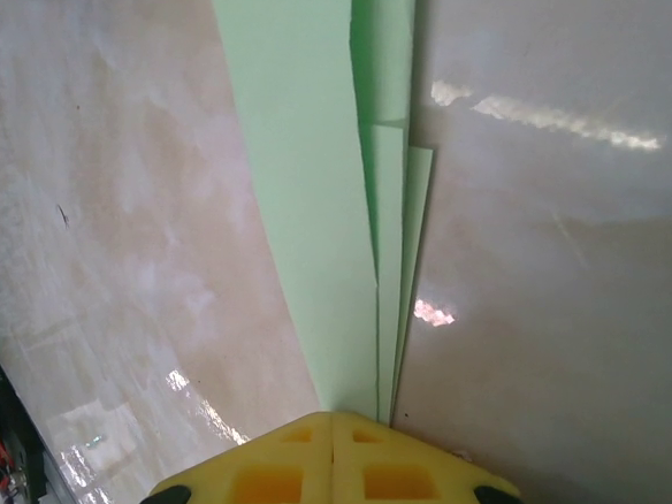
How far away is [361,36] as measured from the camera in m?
0.071

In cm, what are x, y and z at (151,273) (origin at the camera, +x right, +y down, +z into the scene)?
(-5.8, 0.7, 14.2)

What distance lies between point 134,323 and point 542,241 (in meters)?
0.139

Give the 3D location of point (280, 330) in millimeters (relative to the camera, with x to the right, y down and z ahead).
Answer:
(-13, 18, 103)

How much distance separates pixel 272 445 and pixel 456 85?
64mm

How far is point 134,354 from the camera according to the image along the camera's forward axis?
0.161 meters

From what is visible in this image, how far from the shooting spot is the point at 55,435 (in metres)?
0.259

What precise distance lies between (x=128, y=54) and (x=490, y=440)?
134 mm

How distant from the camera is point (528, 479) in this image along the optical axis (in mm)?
68

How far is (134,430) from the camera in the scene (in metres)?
0.173

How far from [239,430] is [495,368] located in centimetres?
7.9

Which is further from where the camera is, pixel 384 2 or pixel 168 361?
pixel 168 361

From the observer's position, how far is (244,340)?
0.113 m

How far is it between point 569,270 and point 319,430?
4.9 cm

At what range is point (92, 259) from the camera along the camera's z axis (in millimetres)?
173

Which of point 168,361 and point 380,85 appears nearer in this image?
point 380,85

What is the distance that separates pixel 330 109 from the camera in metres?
0.078

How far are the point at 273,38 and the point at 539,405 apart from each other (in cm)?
7.7

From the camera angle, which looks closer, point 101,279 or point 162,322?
point 162,322

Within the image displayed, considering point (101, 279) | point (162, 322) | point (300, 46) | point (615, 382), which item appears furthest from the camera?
point (101, 279)

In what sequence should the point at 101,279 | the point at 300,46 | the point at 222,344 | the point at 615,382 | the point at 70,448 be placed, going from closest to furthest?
the point at 615,382
the point at 300,46
the point at 222,344
the point at 101,279
the point at 70,448

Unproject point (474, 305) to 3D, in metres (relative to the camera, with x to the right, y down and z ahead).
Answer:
(0.022, 0.008, 0.070)

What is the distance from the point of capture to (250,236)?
10.5cm
